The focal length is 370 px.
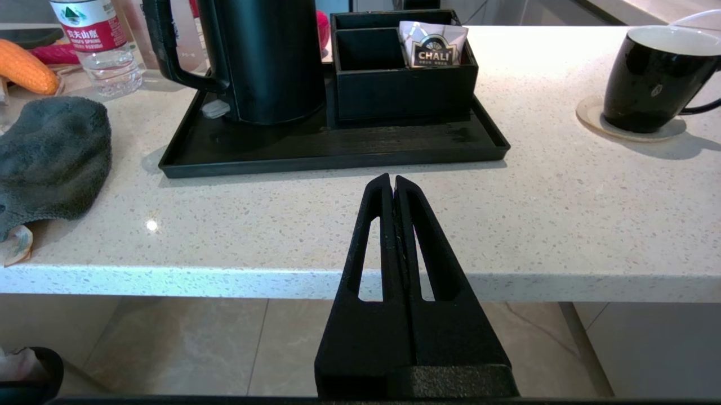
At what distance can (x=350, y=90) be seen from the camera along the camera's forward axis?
16.58 inches

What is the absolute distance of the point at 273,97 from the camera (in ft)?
1.374

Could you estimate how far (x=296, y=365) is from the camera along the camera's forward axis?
43.20 inches

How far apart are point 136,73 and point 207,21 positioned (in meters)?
0.211

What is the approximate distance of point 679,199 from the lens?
349mm

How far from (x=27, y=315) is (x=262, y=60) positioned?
39.95 inches

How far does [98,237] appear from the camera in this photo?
31.7 centimetres

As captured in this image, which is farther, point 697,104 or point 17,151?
point 697,104

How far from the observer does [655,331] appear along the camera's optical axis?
2.688ft

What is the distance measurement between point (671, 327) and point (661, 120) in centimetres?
60.0

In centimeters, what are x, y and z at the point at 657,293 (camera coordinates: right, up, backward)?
(24.4, -6.9, -29.7)

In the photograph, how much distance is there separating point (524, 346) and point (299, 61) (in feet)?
3.519

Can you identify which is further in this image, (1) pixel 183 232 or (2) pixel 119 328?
(2) pixel 119 328

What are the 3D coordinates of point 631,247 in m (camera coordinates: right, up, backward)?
(0.228, -0.033, -0.306)

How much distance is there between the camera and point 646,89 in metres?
0.393

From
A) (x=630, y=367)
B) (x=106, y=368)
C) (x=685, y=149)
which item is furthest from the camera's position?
(x=106, y=368)

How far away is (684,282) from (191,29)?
0.670m

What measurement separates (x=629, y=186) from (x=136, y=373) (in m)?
1.294

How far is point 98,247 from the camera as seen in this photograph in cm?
30.9

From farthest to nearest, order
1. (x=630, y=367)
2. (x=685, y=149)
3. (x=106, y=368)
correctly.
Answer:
(x=106, y=368)
(x=630, y=367)
(x=685, y=149)

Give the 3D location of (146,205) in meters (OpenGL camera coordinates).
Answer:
(-0.202, 0.003, -0.344)

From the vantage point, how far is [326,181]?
377 millimetres

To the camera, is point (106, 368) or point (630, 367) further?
point (106, 368)
